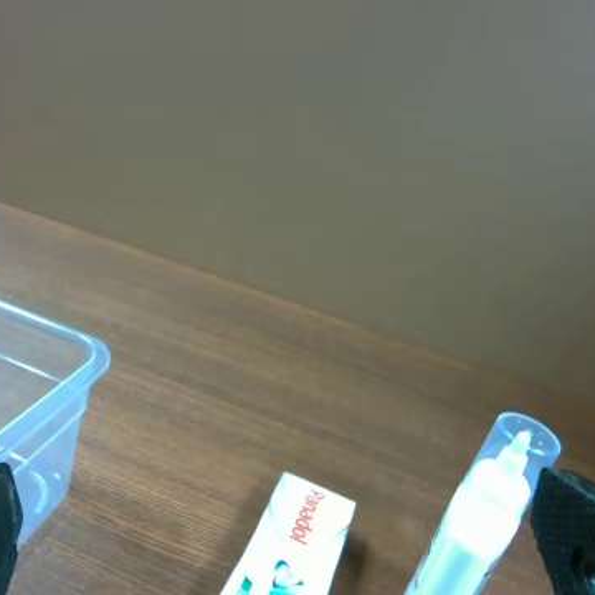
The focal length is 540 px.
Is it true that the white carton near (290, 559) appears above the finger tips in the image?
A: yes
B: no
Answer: B: no
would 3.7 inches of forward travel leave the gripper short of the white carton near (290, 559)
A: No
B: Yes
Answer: B: Yes
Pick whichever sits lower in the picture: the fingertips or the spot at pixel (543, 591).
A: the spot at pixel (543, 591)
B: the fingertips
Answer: A: the spot at pixel (543, 591)
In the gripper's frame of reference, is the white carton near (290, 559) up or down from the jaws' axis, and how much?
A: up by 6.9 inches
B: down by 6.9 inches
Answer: B: down by 6.9 inches
